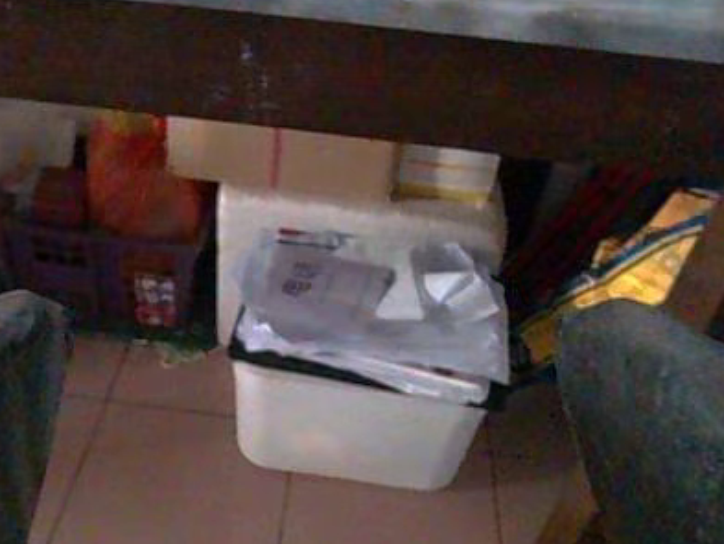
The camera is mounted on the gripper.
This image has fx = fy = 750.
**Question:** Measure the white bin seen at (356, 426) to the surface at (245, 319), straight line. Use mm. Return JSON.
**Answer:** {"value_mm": 192}

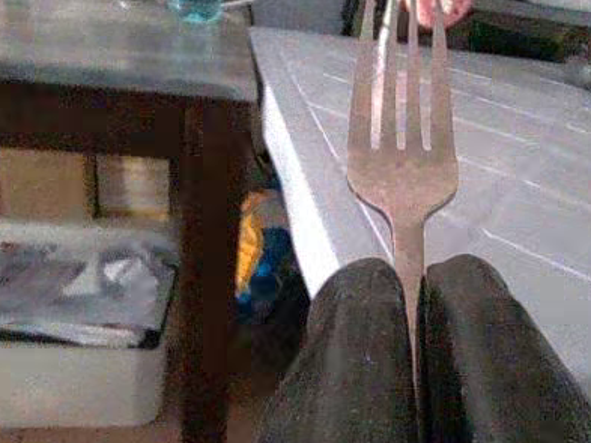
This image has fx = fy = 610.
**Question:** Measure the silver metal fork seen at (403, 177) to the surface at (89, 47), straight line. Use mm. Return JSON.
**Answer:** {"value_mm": 577}

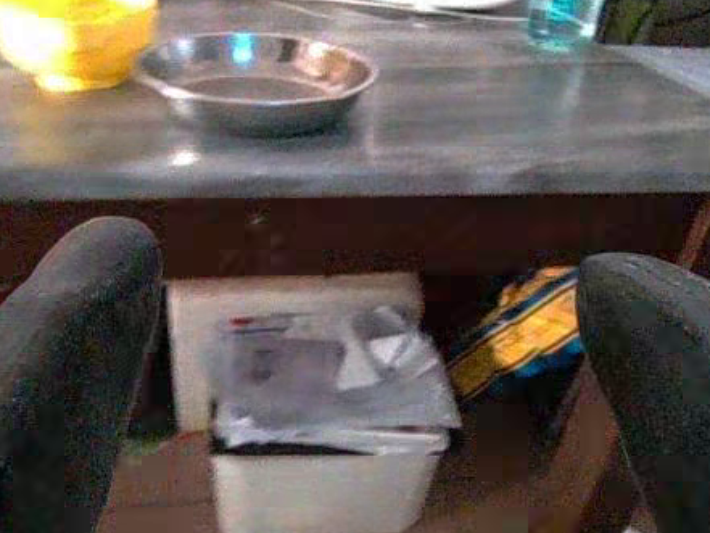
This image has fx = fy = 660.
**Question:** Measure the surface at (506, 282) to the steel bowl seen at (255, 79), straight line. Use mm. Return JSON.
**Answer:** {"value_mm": 612}

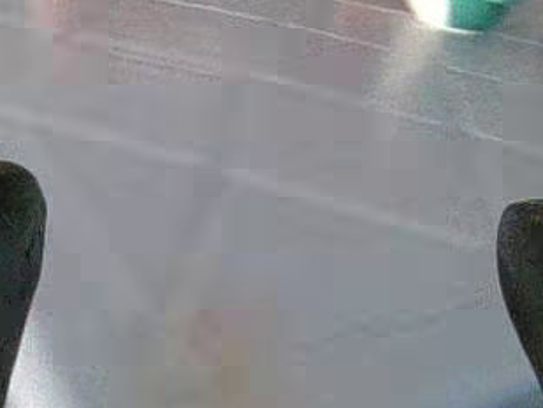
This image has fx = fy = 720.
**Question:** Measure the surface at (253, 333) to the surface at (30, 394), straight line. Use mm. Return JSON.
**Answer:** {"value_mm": 60}

